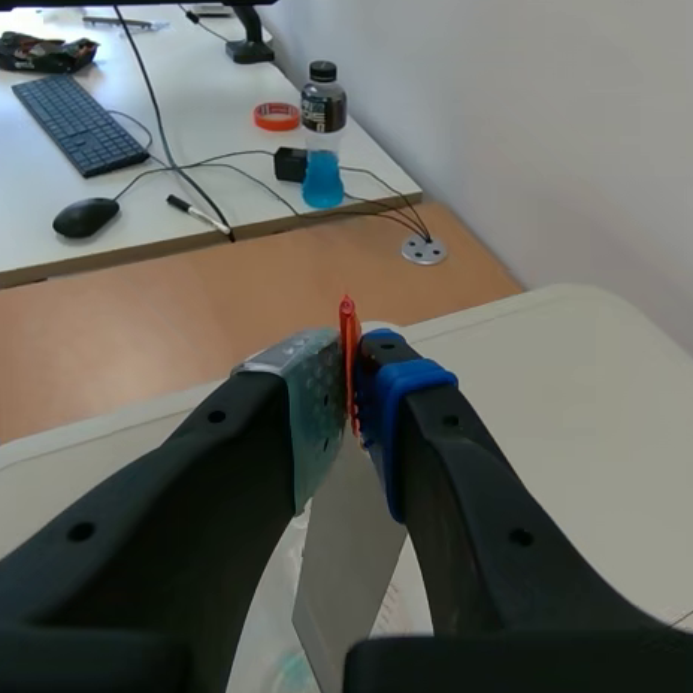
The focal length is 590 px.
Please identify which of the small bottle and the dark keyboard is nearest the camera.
small bottle

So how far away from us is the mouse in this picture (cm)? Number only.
84.9

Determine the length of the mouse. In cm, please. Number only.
9.3

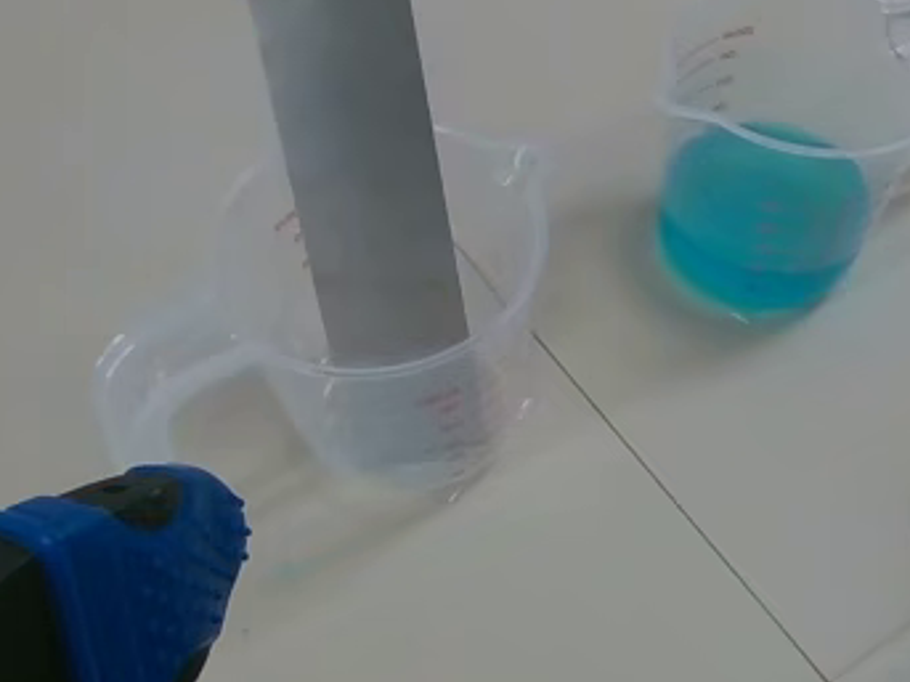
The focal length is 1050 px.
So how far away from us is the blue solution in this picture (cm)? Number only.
34.7

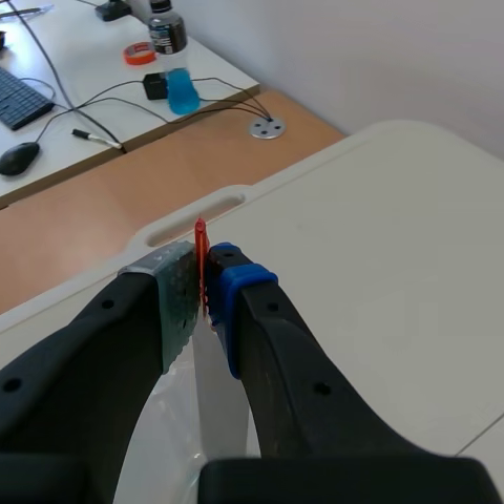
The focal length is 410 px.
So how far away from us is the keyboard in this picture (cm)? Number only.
97.3

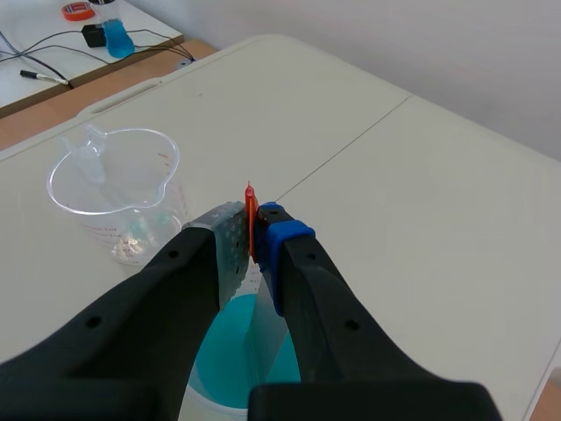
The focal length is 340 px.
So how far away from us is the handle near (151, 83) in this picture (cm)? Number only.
48.3

